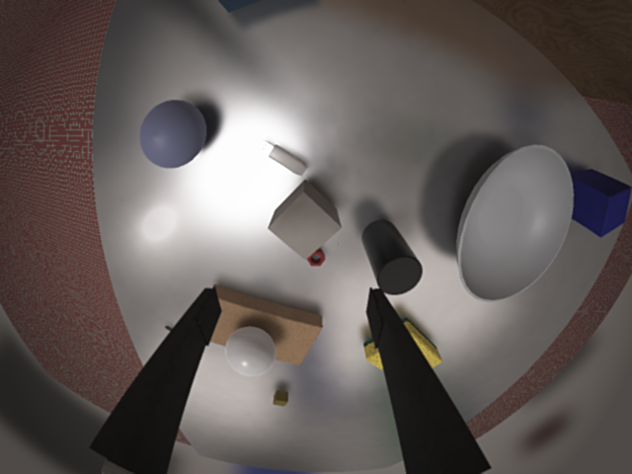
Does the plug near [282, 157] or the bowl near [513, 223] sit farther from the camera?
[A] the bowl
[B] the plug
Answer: A
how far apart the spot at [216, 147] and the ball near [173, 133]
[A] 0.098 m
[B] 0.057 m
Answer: B
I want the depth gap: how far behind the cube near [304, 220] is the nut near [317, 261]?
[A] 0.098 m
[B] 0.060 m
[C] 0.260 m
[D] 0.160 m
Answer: B
